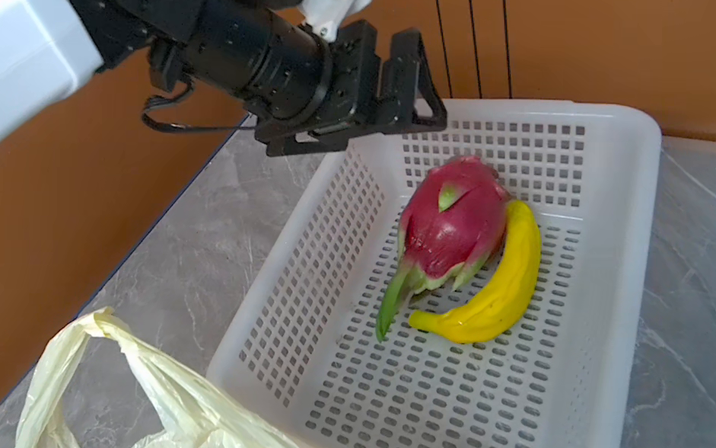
Who's farther from the camera here, the surface at <312, 36> or the surface at <185, 254>? Reply in plain English.
The surface at <185, 254> is the farther one.

Quick one: the surface at <591, 290> nearer the lens than the surface at <102, 35>?
No

Estimate how far the surface at <591, 290> lies from the surface at <507, 180> in the physical scene. Report lengths in metres. Reply in plain English.
approx 0.120 meters

Is the surface at <507, 180> nearer than 0.25 meters to the camera or not?
No

I want to know how far the surface at <349, 189> is from the camera. Report lengths in metres. Reply in plain English.
Around 0.527 meters.

